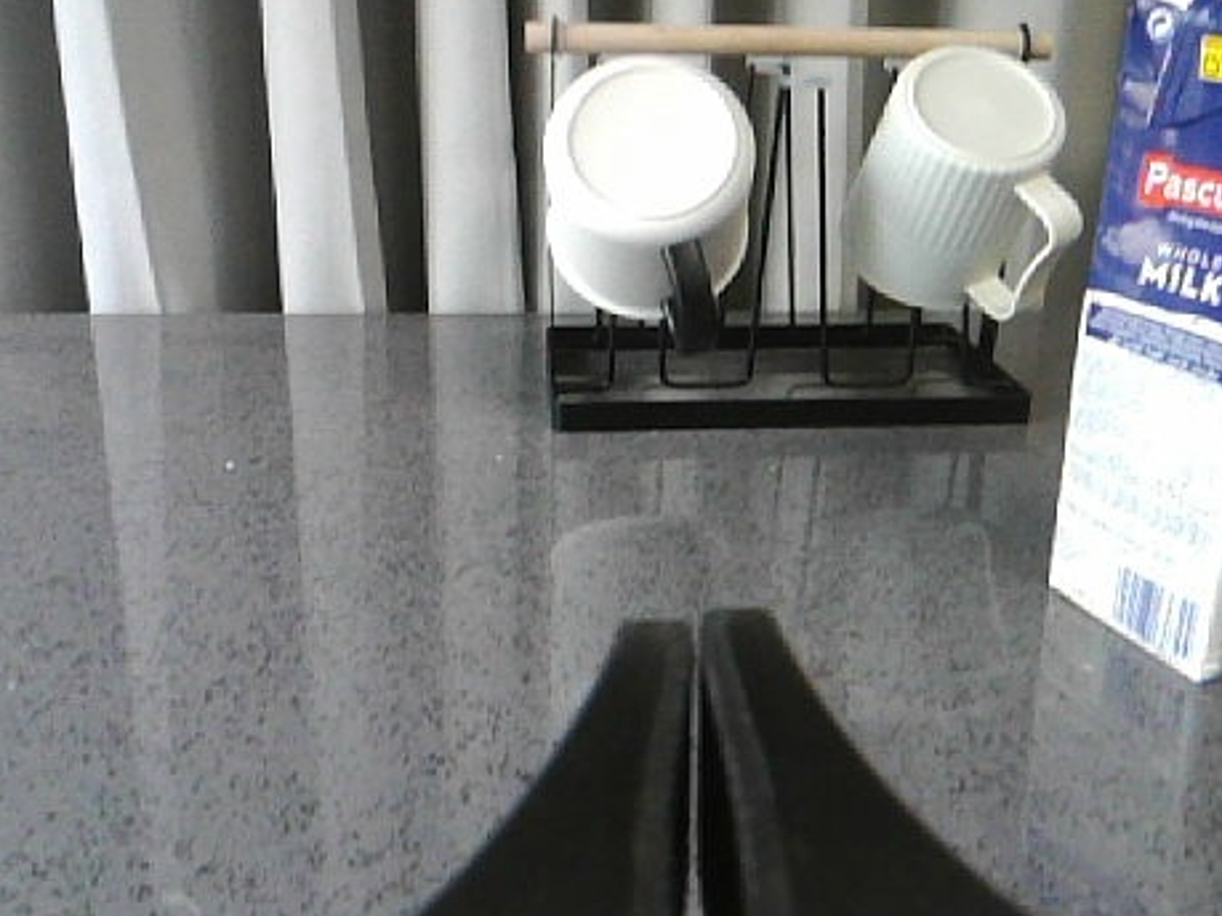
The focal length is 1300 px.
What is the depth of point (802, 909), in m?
0.070
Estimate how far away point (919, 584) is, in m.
0.453
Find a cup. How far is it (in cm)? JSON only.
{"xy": [951, 206], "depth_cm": 55.4}
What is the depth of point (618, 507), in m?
0.510
